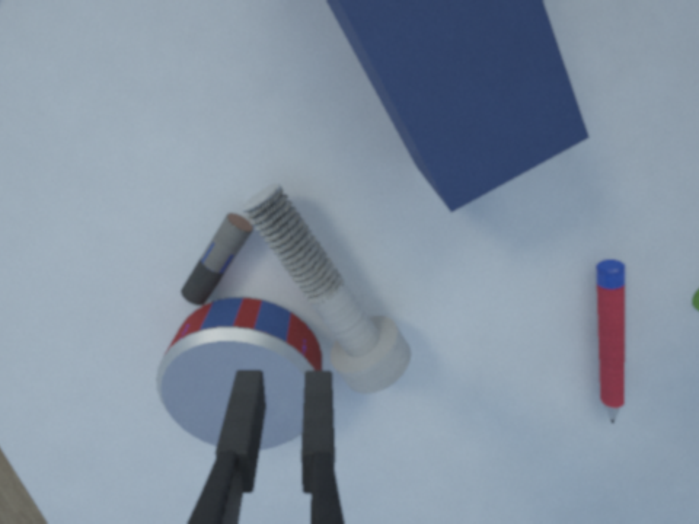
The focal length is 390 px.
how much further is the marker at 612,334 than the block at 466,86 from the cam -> Roughly 0.101 metres.
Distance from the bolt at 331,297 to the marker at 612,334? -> My estimate is 0.147 metres.
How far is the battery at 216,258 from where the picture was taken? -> Maybe 0.178 metres.
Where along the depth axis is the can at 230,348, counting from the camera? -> It's about 0.177 metres away.
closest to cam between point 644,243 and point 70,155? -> That's point 70,155.
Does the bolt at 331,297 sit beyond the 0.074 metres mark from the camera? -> Yes.
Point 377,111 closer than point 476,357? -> Yes.
